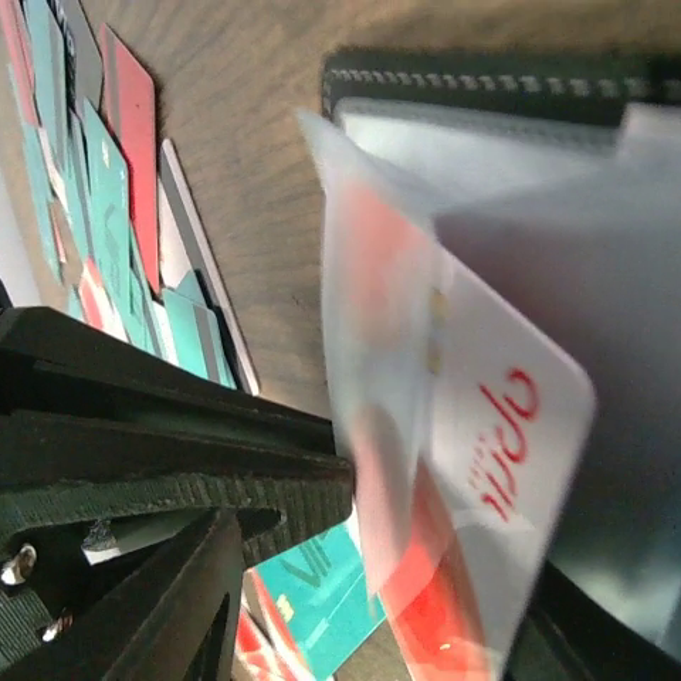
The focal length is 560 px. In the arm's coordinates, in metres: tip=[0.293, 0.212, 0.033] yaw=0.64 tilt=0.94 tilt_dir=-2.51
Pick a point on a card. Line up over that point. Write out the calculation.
Card: pixel (126, 81)
Where the gripper would land: (387, 520)
Error right in the image ~ -0.154 m
Error up in the image ~ 0.075 m
Image right, in the arm's axes = (cos(yaw), sin(yaw)) = (cos(0.64), sin(0.64)) = (0.802, 0.597)
Image up, in the arm's axes = (-sin(yaw), cos(yaw)) = (-0.597, 0.802)
Move = error right * image right + error up * image up = -0.154 * (0.802, 0.597) + 0.075 * (-0.597, 0.802) = (-0.168, -0.032) m
New position = tip + move = (0.293, 0.212) + (-0.168, -0.032) = (0.125, 0.180) m
Distance to move = sqrt((-0.168)**2 + (-0.032)**2) = 0.171 m
Lined up already (within 0.02 m)? 0.171 >= 0.02, so no
